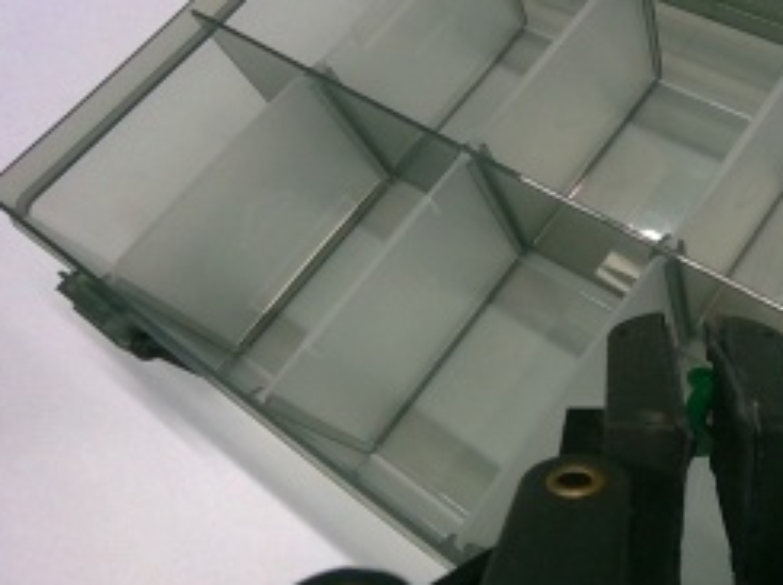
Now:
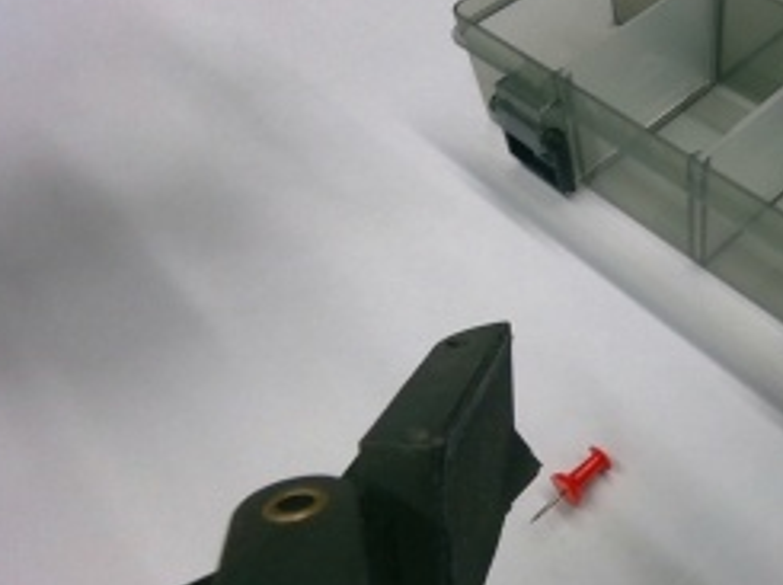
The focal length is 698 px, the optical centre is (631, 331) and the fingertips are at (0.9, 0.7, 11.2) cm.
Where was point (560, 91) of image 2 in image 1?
[117, 296]
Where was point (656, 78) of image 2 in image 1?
[284, 217]
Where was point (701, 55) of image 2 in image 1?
[355, 157]
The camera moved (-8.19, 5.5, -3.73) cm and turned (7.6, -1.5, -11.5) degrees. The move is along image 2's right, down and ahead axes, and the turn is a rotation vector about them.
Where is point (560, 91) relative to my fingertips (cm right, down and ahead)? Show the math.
Same point in image 1: (117, 296)
Lens distortion: small
With the camera's turn undone = (117, 296) rotated by (-7.6, 1.5, 11.5) degrees = (156, 290)
Shift in x = 156 - 560 = -404 px
Pixels from centre = 156 - 631 = -475 px
Depth = (focal length * move right - pixels from centre * move ahead) / shift = (698 * (-8.19) - (-475) * (-3.73)) / (-404) = (-5716.62 - 1771.75) / (-404) = -7488.37 / (-404) = 18.5 cm
Right of the camera = (x - centre x) * depth / focal length = (560 - 631) * 18.5 / 698 = -1.9 cm
Down from the camera = (y - centre y) * depth / focal length = (91 - 331) * 18.5 / 698 = -6.4 cm
From the fingertips = (right, down, depth) - fingertips = (-1.9, -6.4, 18.5) - (0.9, 0.7, 11.2) = (-2.8, -7.1, 7.3) cm
Between the fingers? no
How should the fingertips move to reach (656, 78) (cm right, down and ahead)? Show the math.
Same point in image 1: (284, 217)
Lens distortion: small
With the camera's turn undone = (284, 217) rotated by (-7.6, 1.5, 11.5) degrees = (332, 248)
Shift in x = 332 - 656 = -324 px
Pixels from centre = 332 - 631 = -299 px
Depth = (focal length * move right - pixels from centre * move ahead) / shift = (698 * (-8.19) - (-299) * (-3.73)) / (-324) = (-5716.62 - 1115.27) / (-324) = -6831.89 / (-324) = 21.1 cm
Right of the camera = (x - centre x) * depth / focal length = (656 - 631) * 21.1 / 698 = 0.8 cm
Down from the camera = (y - centre y) * depth / focal length = (78 - 331) * 21.1 / 698 = -7.6 cm
From the fingertips = (right, down, depth) - fingertips = (0.8, -7.6, 21.1) - (0.9, 0.7, 11.2) = (-0.1, -8.3, 9.9) cm
Between the fingers? no
